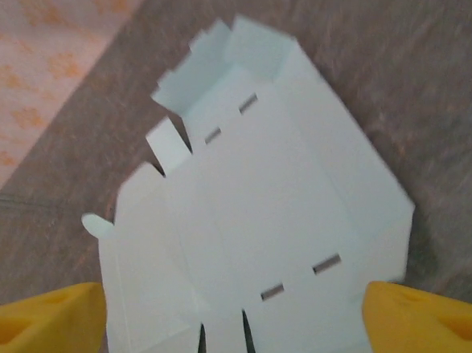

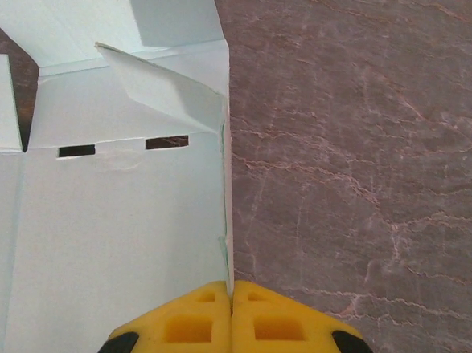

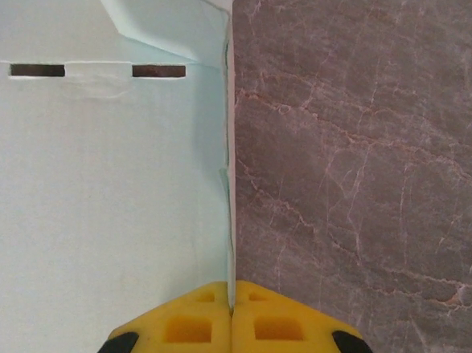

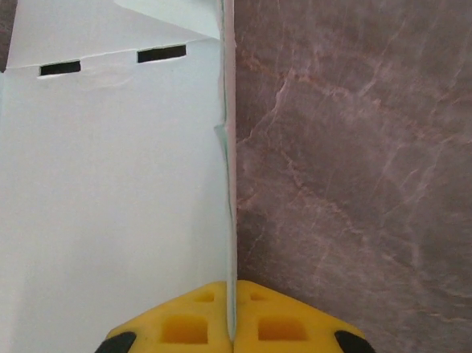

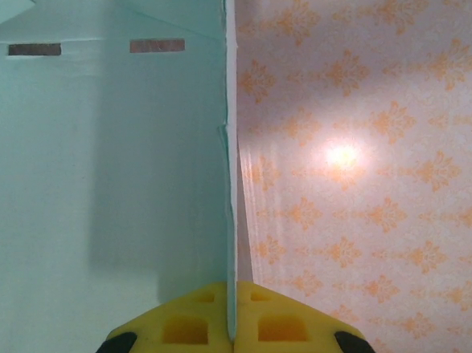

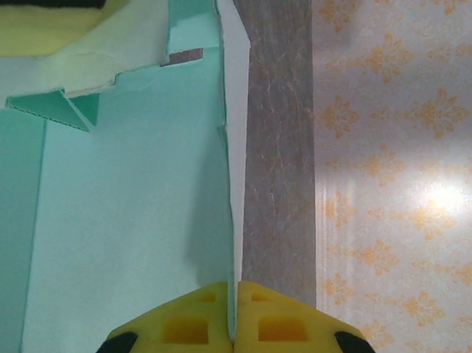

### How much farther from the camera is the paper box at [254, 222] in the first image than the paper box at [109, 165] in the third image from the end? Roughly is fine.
11 cm

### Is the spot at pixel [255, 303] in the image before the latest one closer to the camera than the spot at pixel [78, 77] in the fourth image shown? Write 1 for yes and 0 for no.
1

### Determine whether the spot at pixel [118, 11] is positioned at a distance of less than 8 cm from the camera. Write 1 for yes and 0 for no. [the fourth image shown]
0

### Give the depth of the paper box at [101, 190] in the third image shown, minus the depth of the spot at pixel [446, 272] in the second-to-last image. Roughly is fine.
-37 cm

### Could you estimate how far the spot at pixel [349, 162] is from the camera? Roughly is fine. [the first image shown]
20 cm

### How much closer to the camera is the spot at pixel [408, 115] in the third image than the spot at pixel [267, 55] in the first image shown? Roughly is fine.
9 cm

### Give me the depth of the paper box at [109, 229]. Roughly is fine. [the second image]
14 cm

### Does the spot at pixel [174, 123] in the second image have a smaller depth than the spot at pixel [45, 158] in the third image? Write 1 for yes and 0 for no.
0

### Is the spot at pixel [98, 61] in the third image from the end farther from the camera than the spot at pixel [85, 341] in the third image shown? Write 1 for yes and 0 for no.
1

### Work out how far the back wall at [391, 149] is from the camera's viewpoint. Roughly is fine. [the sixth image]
43 cm

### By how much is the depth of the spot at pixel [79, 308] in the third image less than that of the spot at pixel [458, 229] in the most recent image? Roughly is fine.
30 cm

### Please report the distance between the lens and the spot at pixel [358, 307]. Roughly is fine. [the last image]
52 cm

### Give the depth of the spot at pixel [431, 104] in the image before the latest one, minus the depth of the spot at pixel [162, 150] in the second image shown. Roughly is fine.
26 cm

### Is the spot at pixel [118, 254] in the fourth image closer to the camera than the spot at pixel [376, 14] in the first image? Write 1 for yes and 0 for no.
1

